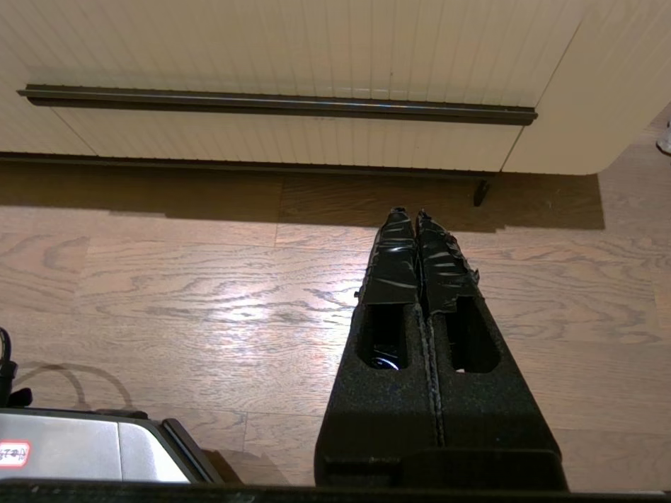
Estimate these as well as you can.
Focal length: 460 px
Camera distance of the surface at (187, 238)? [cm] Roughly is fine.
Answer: roughly 79 cm
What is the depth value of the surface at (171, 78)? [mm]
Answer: roughly 527 mm
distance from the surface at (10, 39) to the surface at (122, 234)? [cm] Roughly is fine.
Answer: roughly 36 cm
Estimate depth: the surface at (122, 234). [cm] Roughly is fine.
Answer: roughly 80 cm
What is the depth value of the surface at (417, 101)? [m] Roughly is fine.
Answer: roughly 0.52 m
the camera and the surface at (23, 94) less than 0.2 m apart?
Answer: no
